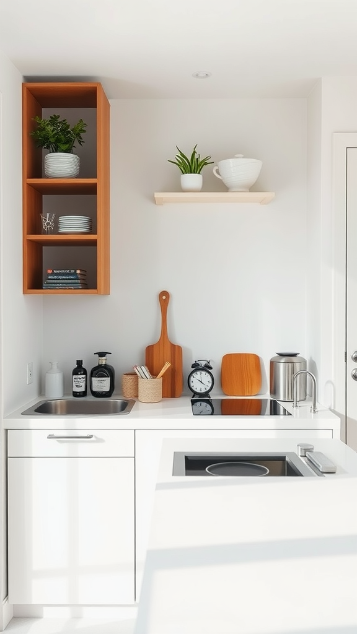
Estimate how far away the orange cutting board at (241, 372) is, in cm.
325.8
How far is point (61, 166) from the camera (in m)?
2.980
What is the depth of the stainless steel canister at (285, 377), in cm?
307.0
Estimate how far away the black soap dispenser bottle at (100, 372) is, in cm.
313.5
